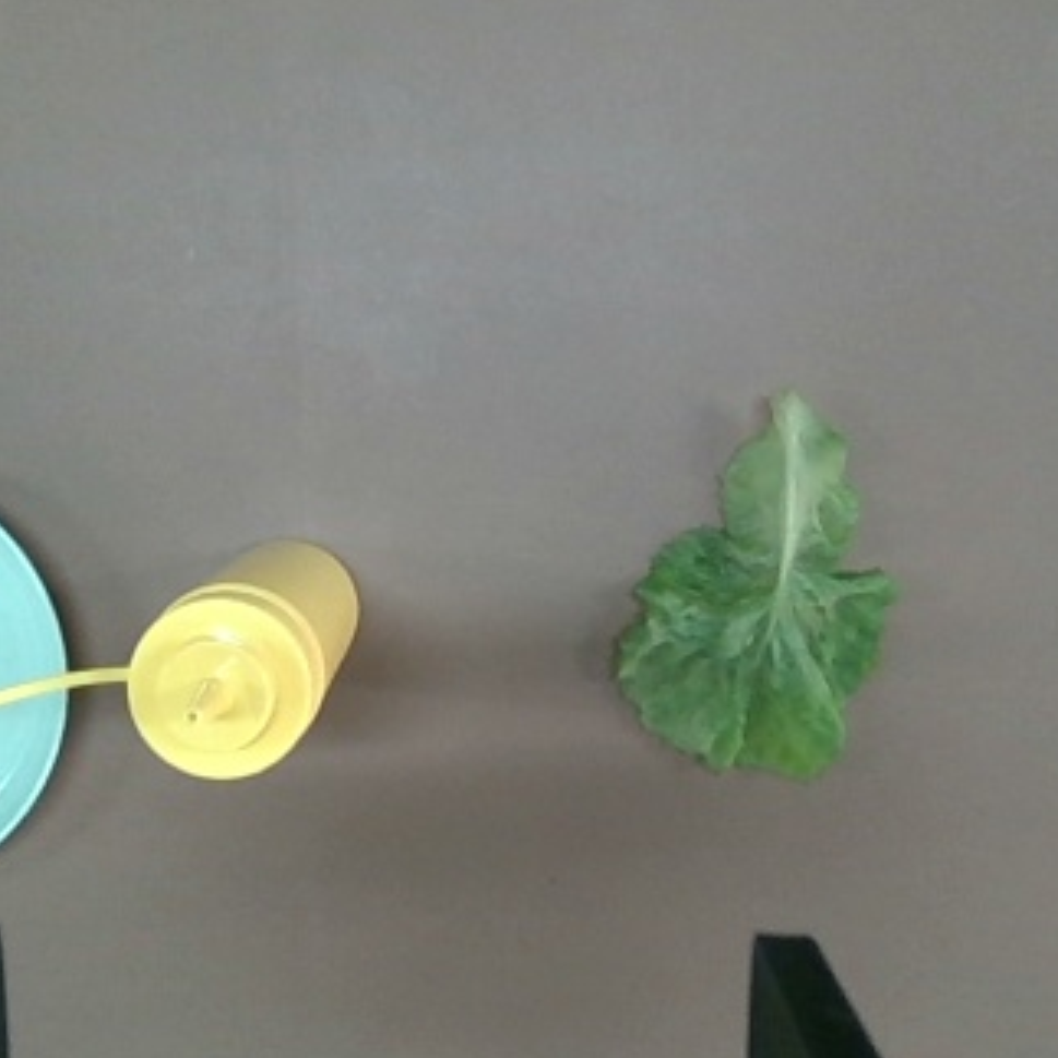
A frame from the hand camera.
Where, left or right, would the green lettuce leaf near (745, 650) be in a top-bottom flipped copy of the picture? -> Right
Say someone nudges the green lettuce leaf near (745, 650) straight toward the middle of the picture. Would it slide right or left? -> Left
